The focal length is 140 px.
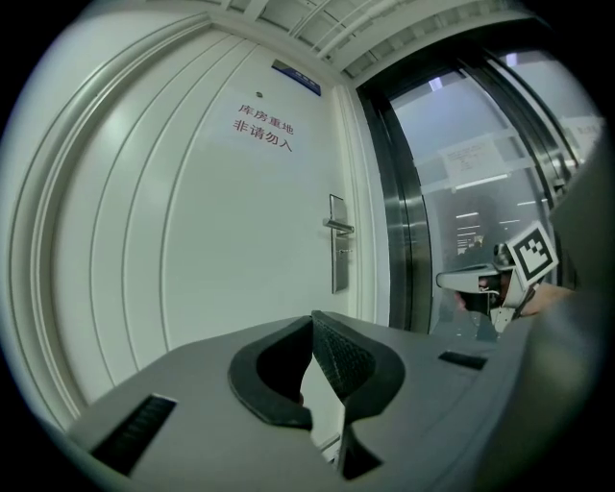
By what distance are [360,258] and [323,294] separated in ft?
0.62

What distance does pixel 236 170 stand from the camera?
0.30m

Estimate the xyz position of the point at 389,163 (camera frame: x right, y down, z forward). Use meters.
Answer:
(0.462, -0.468, 0.717)

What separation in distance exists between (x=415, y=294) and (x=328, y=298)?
0.56 meters

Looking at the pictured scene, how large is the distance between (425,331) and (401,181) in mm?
860

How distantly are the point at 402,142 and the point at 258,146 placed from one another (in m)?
0.95

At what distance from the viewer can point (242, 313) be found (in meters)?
0.27

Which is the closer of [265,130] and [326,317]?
[326,317]

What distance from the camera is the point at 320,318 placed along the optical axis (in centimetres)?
9.6

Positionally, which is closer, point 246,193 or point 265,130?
point 246,193

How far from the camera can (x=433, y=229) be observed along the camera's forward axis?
24.51 inches

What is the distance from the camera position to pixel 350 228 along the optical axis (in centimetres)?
42.3

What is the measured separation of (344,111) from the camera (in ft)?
2.02

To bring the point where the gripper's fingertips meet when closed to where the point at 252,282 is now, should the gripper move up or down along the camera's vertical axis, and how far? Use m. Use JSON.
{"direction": "down", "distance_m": 0.029}

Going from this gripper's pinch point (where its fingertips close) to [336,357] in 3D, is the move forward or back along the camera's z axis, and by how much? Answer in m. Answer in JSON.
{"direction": "back", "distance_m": 0.035}

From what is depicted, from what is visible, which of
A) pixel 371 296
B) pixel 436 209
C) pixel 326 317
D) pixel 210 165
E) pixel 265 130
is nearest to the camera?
pixel 326 317

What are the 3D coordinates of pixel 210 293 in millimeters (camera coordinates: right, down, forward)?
(-193, 97, 242)

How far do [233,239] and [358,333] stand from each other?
289mm

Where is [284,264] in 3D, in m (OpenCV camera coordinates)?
(-0.062, 0.051, 0.352)

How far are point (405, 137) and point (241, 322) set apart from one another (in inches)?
49.48

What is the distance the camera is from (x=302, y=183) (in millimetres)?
418

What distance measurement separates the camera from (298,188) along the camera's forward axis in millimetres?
407

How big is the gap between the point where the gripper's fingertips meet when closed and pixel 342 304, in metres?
0.40

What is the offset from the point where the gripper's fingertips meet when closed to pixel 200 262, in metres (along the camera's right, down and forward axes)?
(-0.218, -0.017, 0.128)

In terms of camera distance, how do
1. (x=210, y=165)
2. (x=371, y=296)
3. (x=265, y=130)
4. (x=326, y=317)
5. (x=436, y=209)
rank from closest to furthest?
1. (x=326, y=317)
2. (x=210, y=165)
3. (x=265, y=130)
4. (x=371, y=296)
5. (x=436, y=209)

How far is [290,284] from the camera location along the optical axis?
1.164ft
